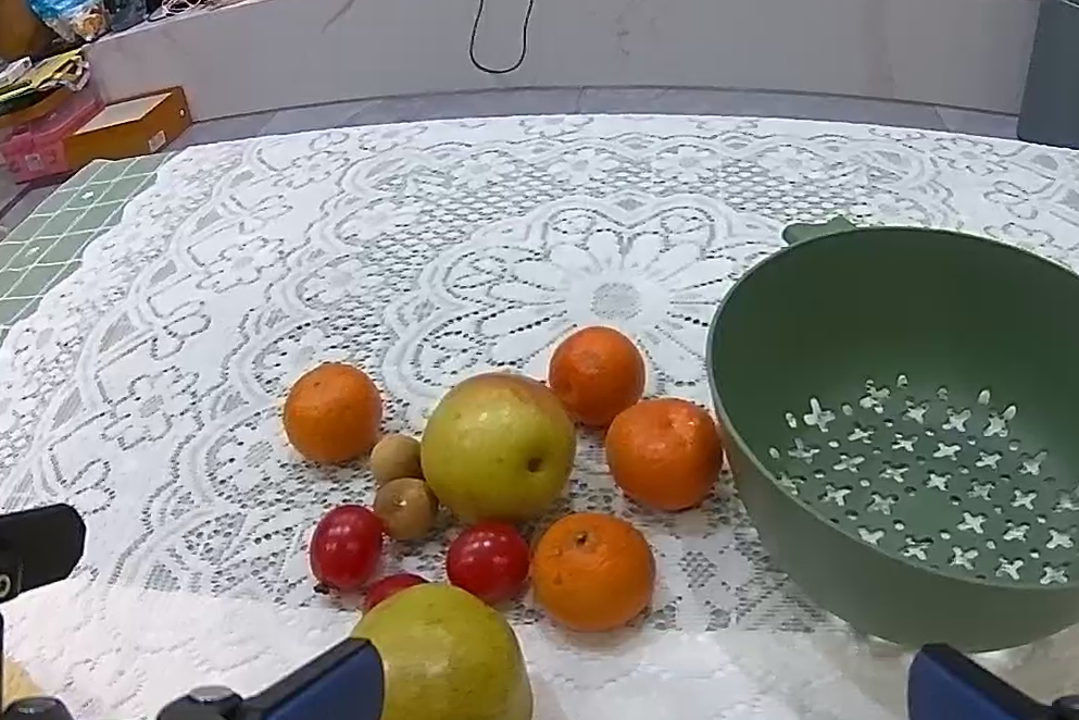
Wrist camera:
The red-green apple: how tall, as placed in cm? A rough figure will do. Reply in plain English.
It stands 6 cm high.
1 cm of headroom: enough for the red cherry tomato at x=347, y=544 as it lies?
no
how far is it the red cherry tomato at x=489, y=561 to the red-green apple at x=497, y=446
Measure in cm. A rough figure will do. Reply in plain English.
Roughly 4 cm in a straight line.
